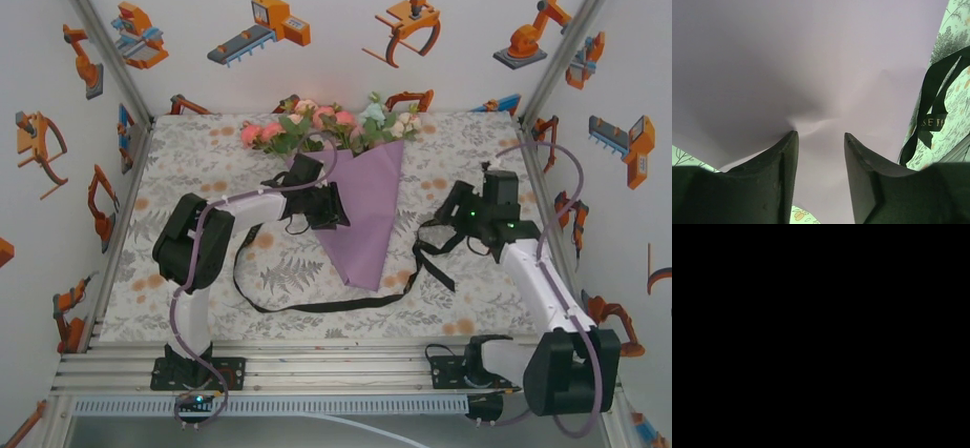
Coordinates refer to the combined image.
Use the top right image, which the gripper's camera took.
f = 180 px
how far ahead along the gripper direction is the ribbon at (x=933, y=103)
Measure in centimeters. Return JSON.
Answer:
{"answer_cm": 11.4}
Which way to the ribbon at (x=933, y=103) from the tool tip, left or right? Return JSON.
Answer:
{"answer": "right"}
